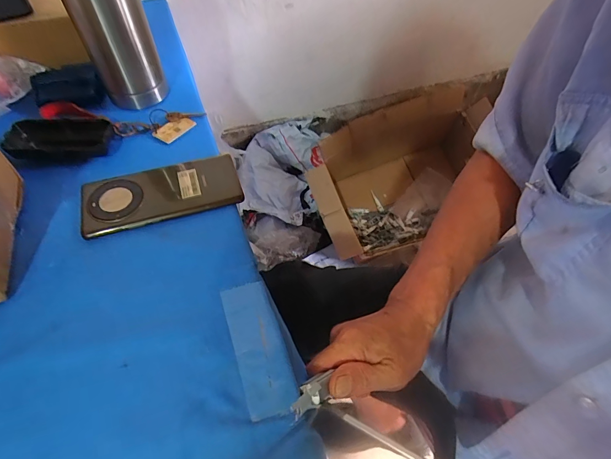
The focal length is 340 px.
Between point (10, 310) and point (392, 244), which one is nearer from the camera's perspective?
point (10, 310)

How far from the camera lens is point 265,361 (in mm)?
286

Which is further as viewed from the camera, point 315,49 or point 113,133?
point 315,49

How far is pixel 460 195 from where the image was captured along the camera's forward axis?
1.227 ft

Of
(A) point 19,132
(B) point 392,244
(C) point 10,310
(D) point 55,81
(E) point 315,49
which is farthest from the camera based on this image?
(B) point 392,244

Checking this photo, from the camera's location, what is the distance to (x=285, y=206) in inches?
38.73

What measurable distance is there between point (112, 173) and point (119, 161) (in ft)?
0.058

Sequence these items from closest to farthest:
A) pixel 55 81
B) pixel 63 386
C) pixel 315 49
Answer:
pixel 63 386 → pixel 55 81 → pixel 315 49

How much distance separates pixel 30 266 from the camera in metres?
0.328

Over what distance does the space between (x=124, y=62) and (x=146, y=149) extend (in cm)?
10.6

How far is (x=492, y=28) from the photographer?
0.998 metres

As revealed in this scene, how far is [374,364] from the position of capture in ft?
0.992

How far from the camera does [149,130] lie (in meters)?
0.432

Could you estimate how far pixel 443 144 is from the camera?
1.041 m

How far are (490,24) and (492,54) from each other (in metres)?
0.106

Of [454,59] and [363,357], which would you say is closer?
[363,357]

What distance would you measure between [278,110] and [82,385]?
0.824 meters

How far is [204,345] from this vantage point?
0.959 feet

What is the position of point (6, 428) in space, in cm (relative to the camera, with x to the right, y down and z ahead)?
(-22.0, 14.6, 25.4)

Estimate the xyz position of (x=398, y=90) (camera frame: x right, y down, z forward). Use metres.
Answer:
(0.286, -0.427, 1.060)

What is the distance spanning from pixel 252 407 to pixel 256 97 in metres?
0.789

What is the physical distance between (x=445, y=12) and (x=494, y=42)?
0.770ft

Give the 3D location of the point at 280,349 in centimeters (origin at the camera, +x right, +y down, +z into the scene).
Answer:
(-2.1, 10.3, 29.4)
